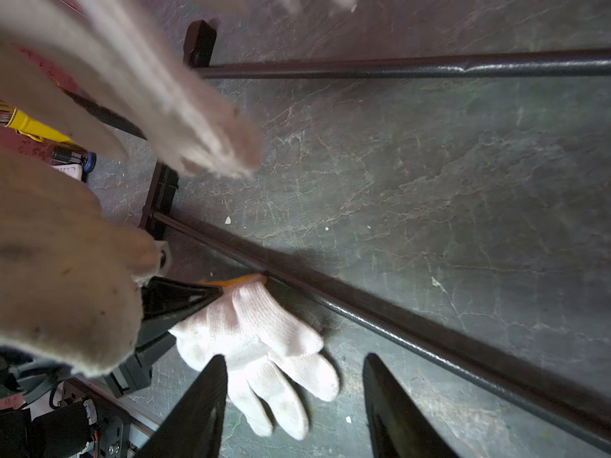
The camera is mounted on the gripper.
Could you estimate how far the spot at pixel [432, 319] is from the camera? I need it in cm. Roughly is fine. 19 centimetres
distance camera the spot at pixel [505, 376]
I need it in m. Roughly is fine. 0.17 metres
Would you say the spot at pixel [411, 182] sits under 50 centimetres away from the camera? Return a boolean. true
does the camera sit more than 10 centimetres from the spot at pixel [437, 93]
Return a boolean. true
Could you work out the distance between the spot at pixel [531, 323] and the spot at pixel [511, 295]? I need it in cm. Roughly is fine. 2 centimetres
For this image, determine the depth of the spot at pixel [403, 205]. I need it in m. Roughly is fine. 0.21 metres
